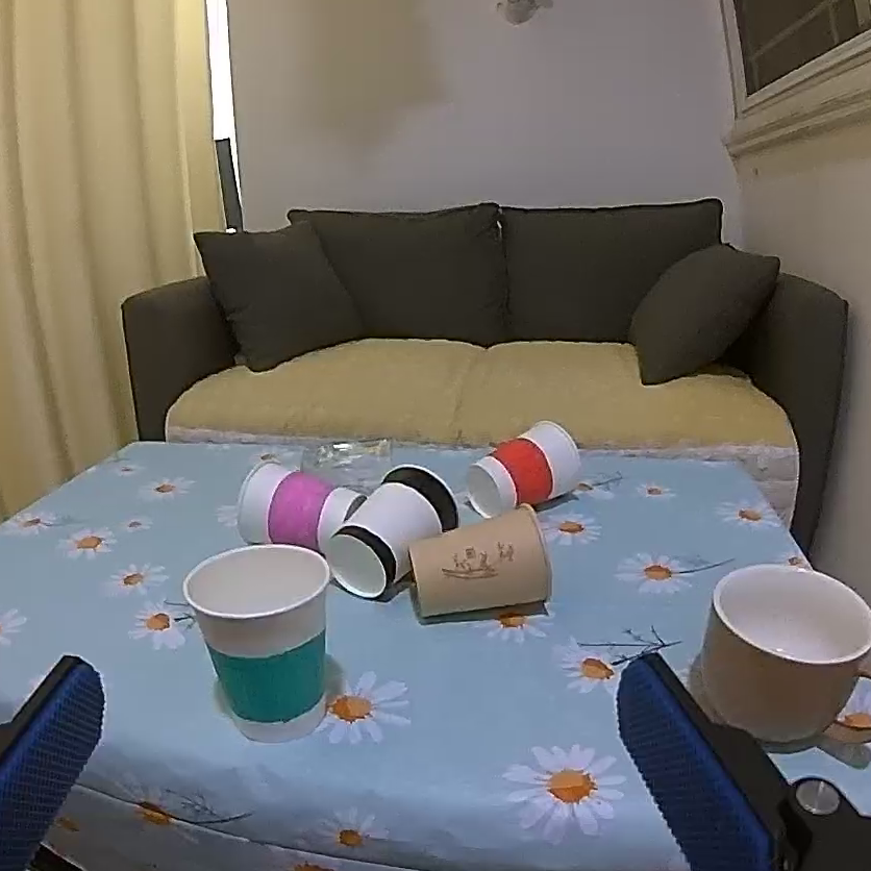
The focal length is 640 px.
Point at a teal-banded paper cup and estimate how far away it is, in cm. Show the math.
Pixel: (260, 597)
Endpoints: (256, 545), (256, 723)
Size in the image = 723 - 545 = 178 px
Real size ≈ 9.7 cm
Depth = focal length · real size / size in the image = 640 · 9.7 / 178 = 34.9 cm
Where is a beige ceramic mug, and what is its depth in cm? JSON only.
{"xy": [788, 635], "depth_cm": 29.1}
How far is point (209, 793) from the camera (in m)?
0.32
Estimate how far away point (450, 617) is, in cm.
43.3
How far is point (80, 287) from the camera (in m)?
1.27
